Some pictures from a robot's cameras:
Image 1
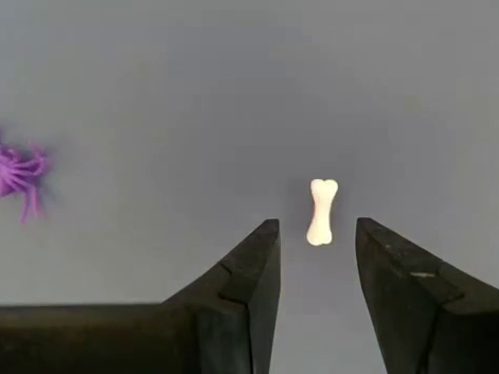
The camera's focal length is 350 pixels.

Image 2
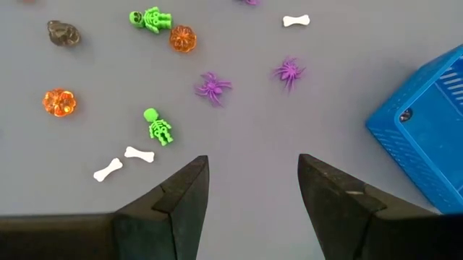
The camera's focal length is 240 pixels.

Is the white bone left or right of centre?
Left
